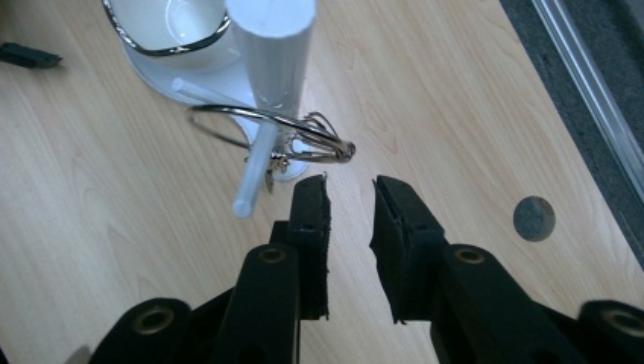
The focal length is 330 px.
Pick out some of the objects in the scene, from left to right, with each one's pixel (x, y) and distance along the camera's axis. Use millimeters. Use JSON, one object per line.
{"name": "white cup", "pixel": [175, 34], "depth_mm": 303}
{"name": "metal ring", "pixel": [204, 43], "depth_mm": 241}
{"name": "black plastic part", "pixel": [262, 317], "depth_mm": 66}
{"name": "white cylindrical stand", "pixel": [272, 37], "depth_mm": 71}

